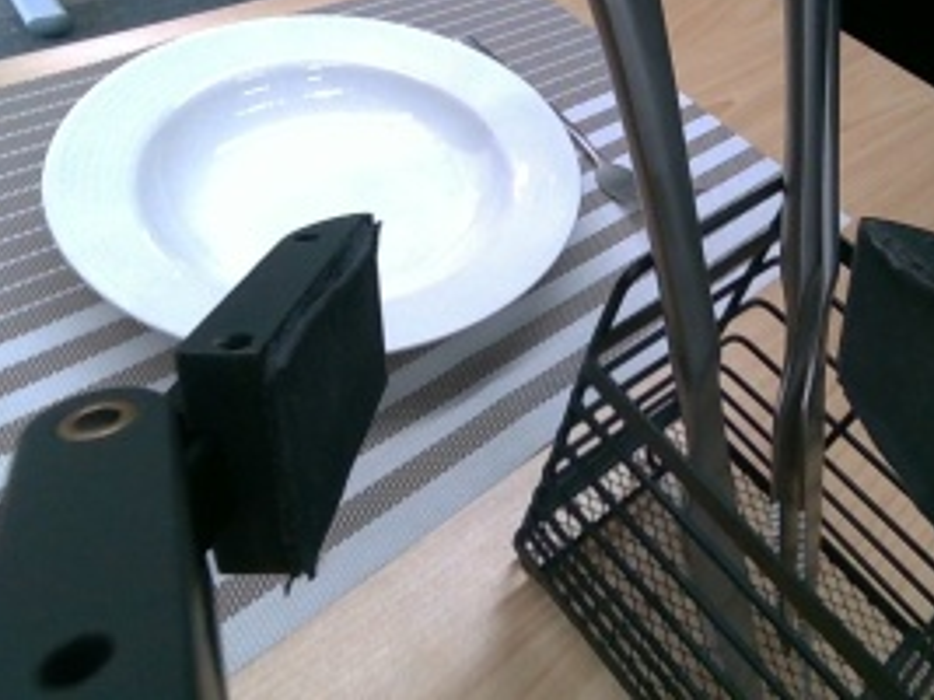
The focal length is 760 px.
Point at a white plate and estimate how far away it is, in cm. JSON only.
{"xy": [281, 124], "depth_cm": 35.8}
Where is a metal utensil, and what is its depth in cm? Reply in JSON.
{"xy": [613, 176], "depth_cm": 38.8}
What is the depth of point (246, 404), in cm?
7.2
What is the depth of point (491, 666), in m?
0.230
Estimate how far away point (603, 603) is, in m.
0.234
